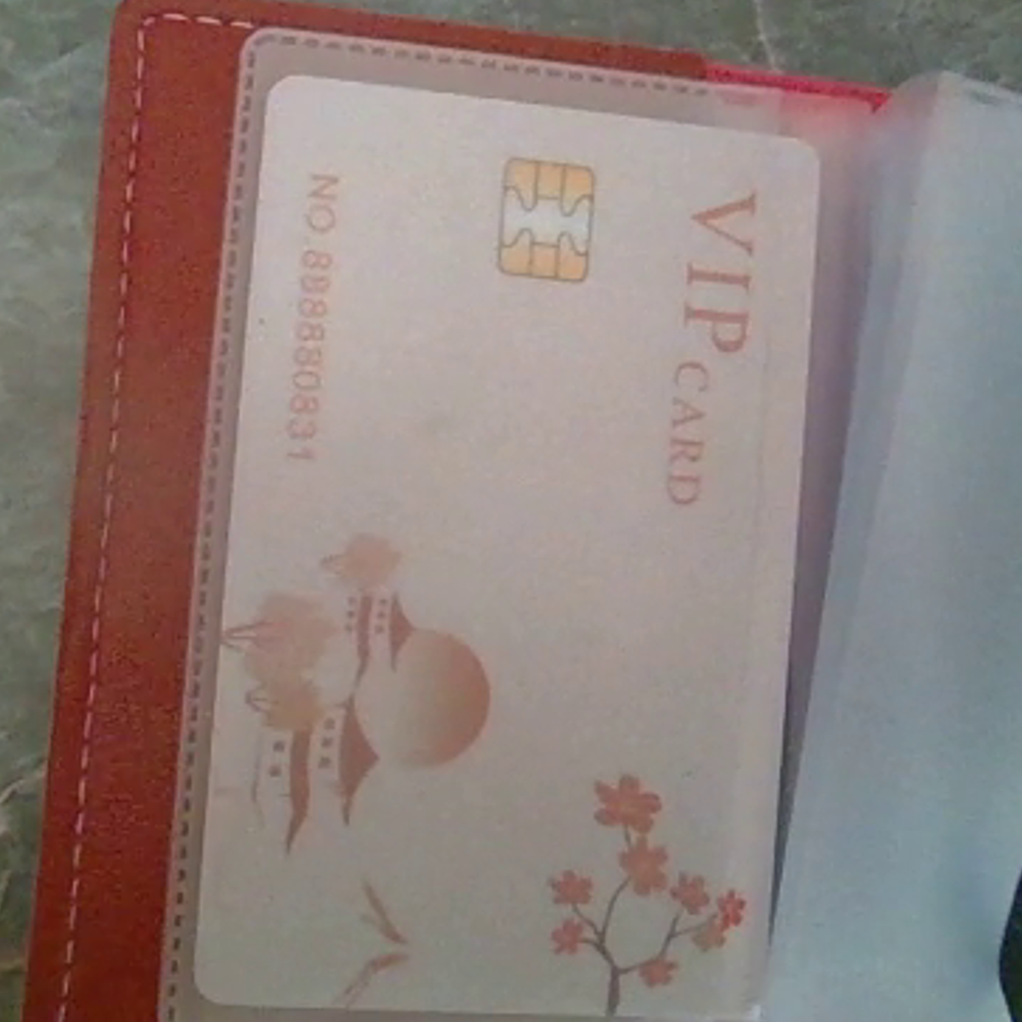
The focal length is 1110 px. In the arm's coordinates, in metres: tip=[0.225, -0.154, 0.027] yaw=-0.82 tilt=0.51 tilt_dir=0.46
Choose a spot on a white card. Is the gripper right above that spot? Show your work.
White card: at (491, 727)
Spot straight below the gripper: (457, 892)
Error right in the image ≈ 0.003 m
Error up in the image ≈ 0.015 m
Image right, in the arm's axes = (cos(yaw), sin(yaw)) = (cos(-0.82), sin(-0.82)) = (0.682, -0.731)
Image up, in the arm's axes = (-sin(yaw), cos(yaw)) = (0.731, 0.682)
Move = error right × image right + error up × image up = 0.003 × (0.682, -0.731) + 0.015 × (0.731, 0.682) = (0.013, 0.008) m
Target = tip + move = (0.225, -0.154) + (0.013, 0.008) = (0.238, -0.146) m
Length of the move = √(0.013² + 0.008²) = 0.015 m
Lined up (within 0.02 m)? 0.015 < 0.02, so yes
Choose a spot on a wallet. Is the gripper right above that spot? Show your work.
Wallet: at (617, 595)
Spot straight below the gripper: (457, 892)
Error right in the image ≈ 0.015 m
Error up in the image ≈ 0.027 m
Image right, in the arm's axes = (cos(yaw), sin(yaw)) = (cos(-0.82), sin(-0.82)) = (0.682, -0.731)
Image up, in the arm's axes = (-sin(yaw), cos(yaw)) = (0.731, 0.682)
Move = error right × image right + error up × image up = 0.015 × (0.682, -0.731) + 0.027 × (0.731, 0.682) = (0.030, 0.007) m
Target = tip + move = (0.225, -0.154) + (0.030, 0.007) = (0.255, -0.147) m
Length of the move = √(0.030² + 0.007²) = 0.031 m
Lined up (within 0.02 m)? 0.031 ≥ 0.02, so no
